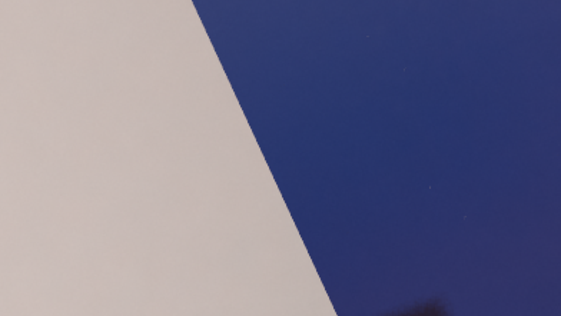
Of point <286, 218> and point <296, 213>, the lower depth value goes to point <286, 218>.
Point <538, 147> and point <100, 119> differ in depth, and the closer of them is point <100, 119>.
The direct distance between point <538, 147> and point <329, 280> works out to 16.8 centimeters.
